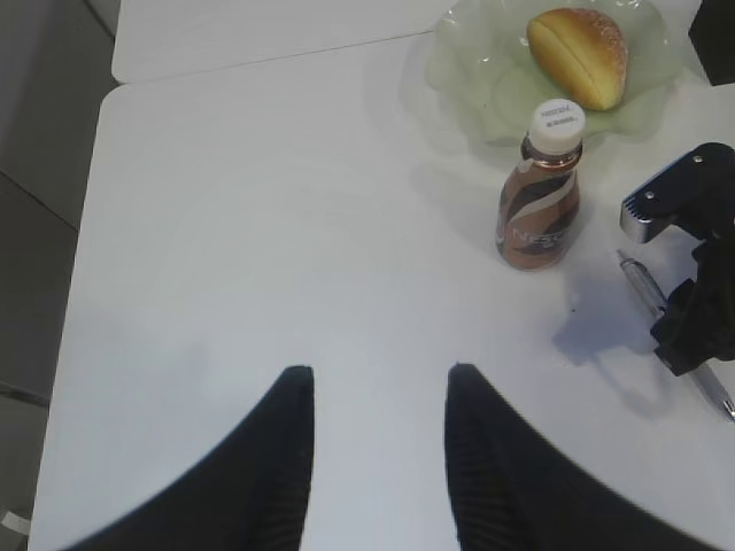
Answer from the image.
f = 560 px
(1) I want to know how far point (200,507) is from the camera. I need it in cm.
Solution: 7.0
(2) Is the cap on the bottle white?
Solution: Yes, the bottle has a white cap.
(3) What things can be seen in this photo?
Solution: Bottle, bread roll, green dish, pen-like object, black objects, white table, gripper fingers.
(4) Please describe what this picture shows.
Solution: A white table holds a brown drink bottle, a bread roll in a pale green dish, a thin silver pen-like object and some black objects, with two dark gripper fingers at the bottom edge.
(5) How big is the depth gap between the bread located at (577,55) and the bottle located at (542,201), in cm?
Solution: 11.5
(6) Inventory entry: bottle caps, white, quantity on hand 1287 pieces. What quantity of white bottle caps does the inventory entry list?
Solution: The entry lists 1287 pieces.
